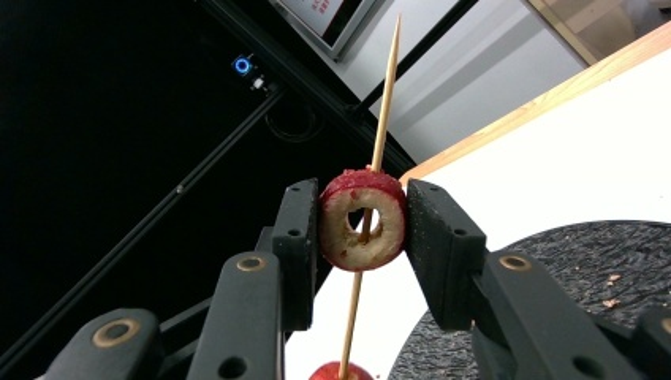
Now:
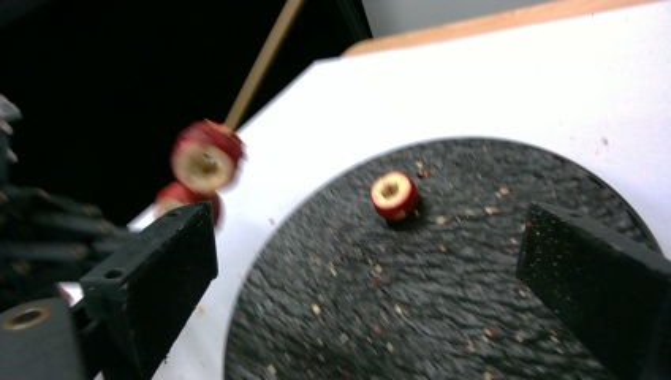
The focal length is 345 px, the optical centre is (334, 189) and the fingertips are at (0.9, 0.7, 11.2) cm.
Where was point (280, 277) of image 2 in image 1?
out of view
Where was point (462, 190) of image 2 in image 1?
[568, 289]
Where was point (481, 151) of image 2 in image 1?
[566, 241]
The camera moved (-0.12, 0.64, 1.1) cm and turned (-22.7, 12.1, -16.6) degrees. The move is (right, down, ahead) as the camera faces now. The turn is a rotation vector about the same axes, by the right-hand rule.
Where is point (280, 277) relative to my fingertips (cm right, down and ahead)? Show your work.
Same point in image 1: out of view, so can't triangulate
Depth by eye ≈ 22.4 cm
Right of the camera = (x − centre x) × depth ÷ focal length = (280 − 334) × 22.4 ÷ 345 = -3.5 cm
Down from the camera = (y − centre y) × depth ÷ focal length = (277 − 189) × 22.4 ÷ 345 = 5.7 cm
Offset = (right, down, depth) − fingertips = (-3.5, 5.7, 22.4) − (0.9, 0.7, 11.2) = (-4.4, 5.0, 11.2) cm
Between the fingers? no
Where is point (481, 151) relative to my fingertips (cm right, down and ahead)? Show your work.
Same point in image 1: (566, 241)
Lens distortion: small, but there's too little parallax to triangulate reliably
Depth by eye ≈ 21.0 cm
Right of the camera = (x − centre x) × depth ÷ focal length = (481 − 334) × 21.0 ÷ 345 = 8.9 cm
Down from the camera = (y − centre y) × depth ÷ focal length = (151 − 189) × 21.0 ÷ 345 = -2.3 cm
Offset = (right, down, depth) − fingertips = (8.9, -2.3, 21.0) − (0.9, 0.7, 11.2) = (8.0, -3.0, 9.8) cm
Between the fingers? no
